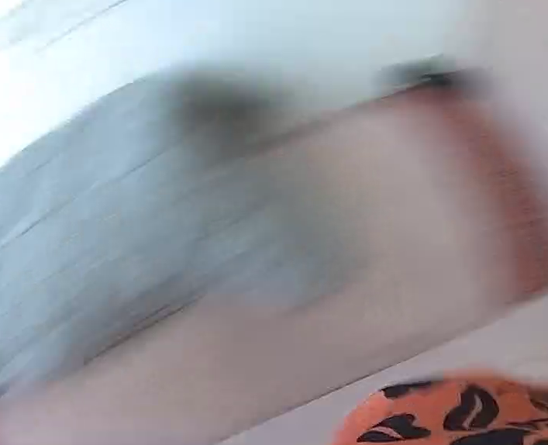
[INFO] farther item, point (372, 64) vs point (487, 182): Point (372, 64).
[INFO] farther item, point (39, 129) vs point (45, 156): Point (39, 129).
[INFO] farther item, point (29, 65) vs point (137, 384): Point (29, 65).
